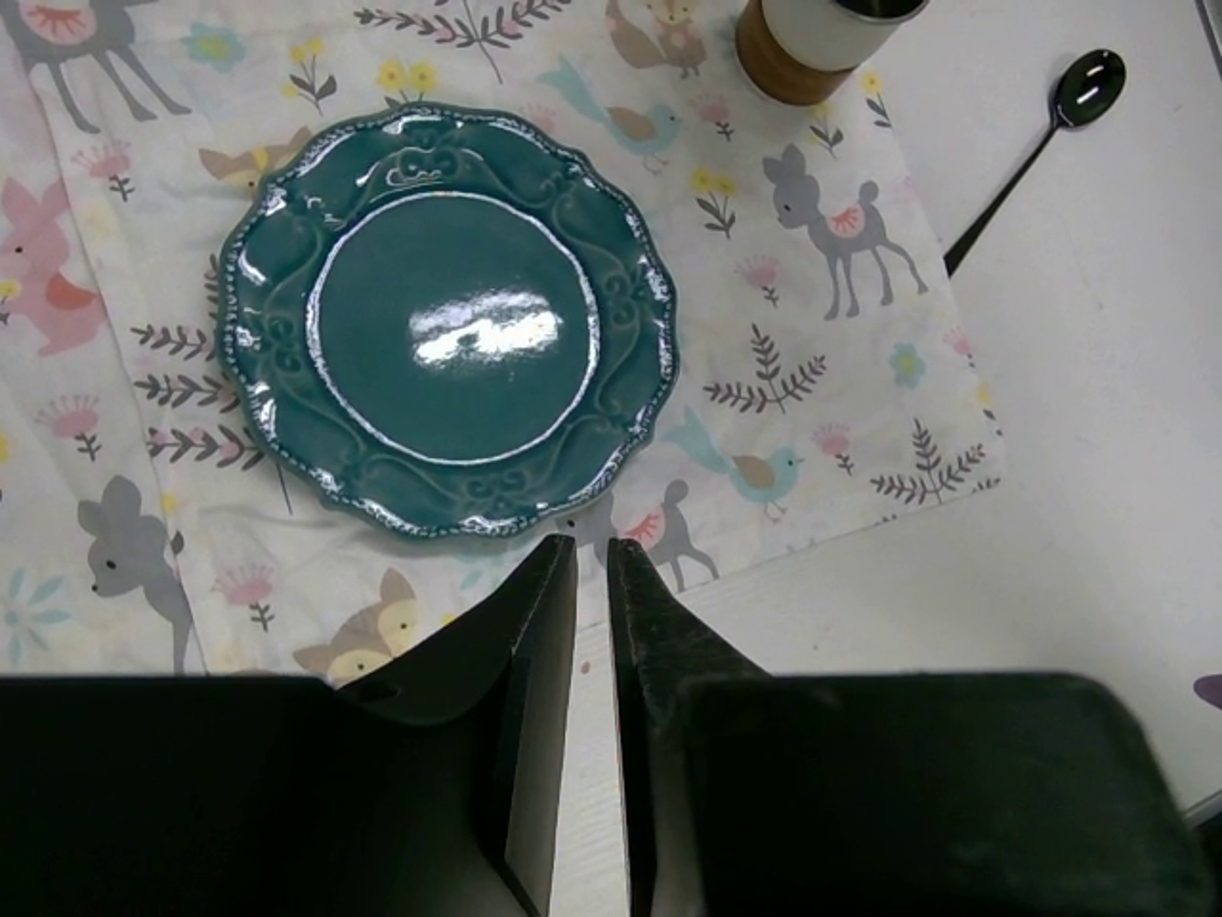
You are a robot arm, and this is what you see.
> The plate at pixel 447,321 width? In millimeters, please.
201 mm
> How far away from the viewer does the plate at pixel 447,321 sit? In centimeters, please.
35.2 cm
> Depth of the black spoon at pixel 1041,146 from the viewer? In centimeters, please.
47.7 cm
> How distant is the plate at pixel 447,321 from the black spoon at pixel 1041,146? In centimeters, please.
40.0 cm
